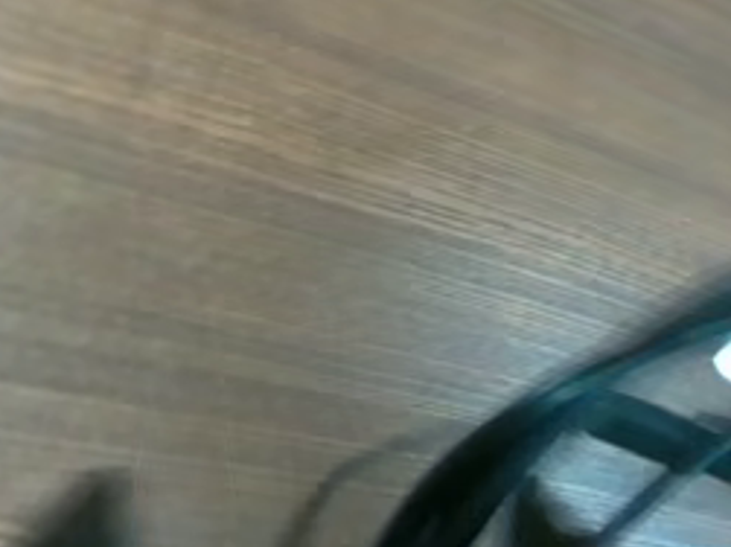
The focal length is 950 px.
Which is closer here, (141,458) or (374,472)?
(141,458)

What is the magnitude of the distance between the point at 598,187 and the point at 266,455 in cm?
17.7

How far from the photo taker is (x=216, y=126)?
31.2 cm

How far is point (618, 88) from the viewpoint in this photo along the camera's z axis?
1.318ft

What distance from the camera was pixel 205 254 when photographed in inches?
12.05

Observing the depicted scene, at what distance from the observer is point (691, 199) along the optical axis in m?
0.415

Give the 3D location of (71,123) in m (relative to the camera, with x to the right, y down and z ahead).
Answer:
(-0.092, -0.047, 0.288)

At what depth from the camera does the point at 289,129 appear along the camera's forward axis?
32.5 cm

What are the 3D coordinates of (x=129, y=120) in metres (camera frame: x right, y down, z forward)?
(-0.076, -0.049, 0.297)

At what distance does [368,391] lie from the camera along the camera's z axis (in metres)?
0.330

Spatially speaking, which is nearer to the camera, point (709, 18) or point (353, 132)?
point (353, 132)

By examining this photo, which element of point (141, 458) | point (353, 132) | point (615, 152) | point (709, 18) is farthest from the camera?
point (709, 18)

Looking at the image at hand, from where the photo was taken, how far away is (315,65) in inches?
13.07

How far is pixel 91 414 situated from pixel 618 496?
0.206m

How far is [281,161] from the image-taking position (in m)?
0.322

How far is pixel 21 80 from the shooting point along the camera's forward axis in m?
0.282

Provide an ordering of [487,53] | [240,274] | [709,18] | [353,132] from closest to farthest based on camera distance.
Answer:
[240,274], [353,132], [487,53], [709,18]

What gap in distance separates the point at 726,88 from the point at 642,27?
0.055 m

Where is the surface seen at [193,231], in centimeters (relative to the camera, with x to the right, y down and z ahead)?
(-5.6, -1.4, 30.4)

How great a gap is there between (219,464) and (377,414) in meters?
0.059

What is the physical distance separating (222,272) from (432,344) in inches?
3.27

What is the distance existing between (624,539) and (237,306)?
0.180 meters

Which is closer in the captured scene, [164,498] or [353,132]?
[164,498]
